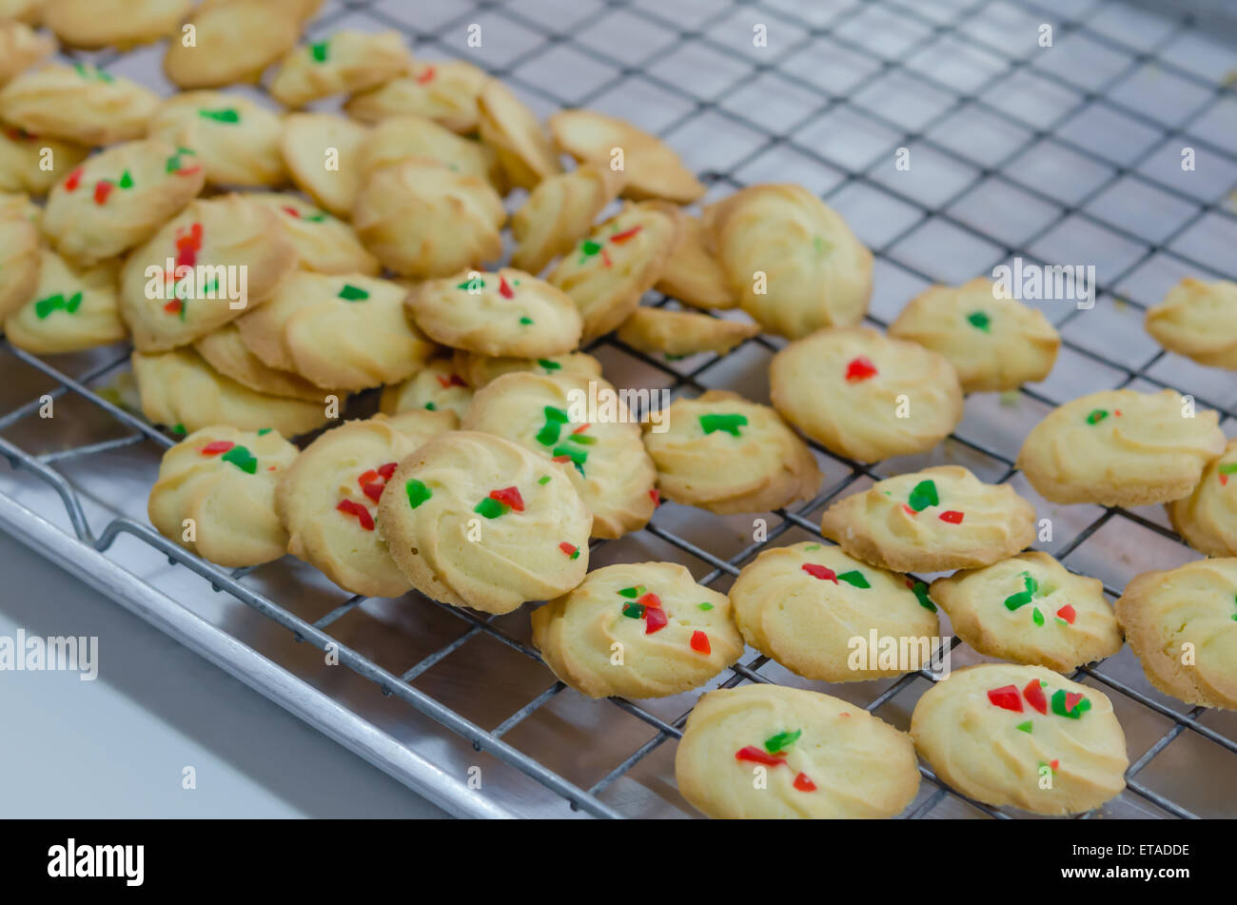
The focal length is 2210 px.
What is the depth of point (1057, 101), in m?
0.678
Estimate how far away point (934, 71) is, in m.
0.691
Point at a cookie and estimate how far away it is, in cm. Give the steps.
Location: (793, 742)
Endpoints: (679, 747), (916, 769)
Size in pixels = √((916 - 679)² + (769 - 747)²) = 238 px
Physical size ≈ 5.0 cm
Depth = focal length × physical size / size in pixels = 2210 × 5.0 / 238 = 46.4 cm
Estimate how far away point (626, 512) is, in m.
0.511
